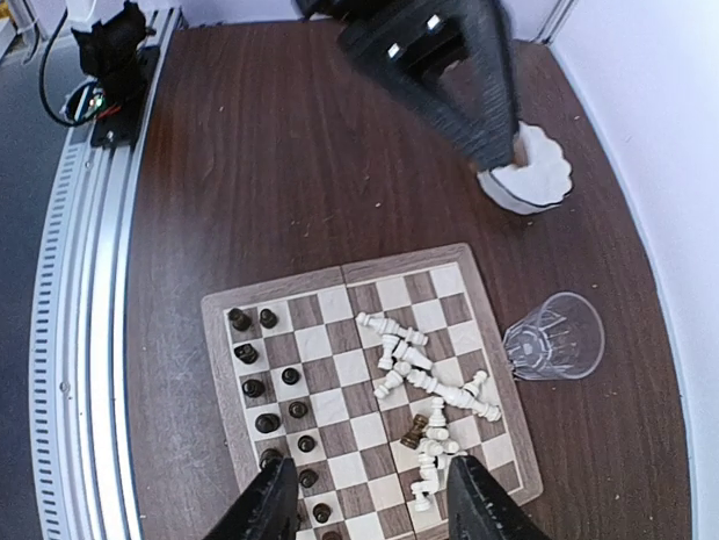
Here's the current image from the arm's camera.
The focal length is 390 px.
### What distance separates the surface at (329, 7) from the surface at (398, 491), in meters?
0.36

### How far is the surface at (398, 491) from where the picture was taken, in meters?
0.32

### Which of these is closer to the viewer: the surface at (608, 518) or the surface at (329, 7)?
surface at (329, 7)

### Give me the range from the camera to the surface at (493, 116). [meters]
0.14

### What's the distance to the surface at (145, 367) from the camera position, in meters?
0.35

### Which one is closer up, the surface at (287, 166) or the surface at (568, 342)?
surface at (568, 342)

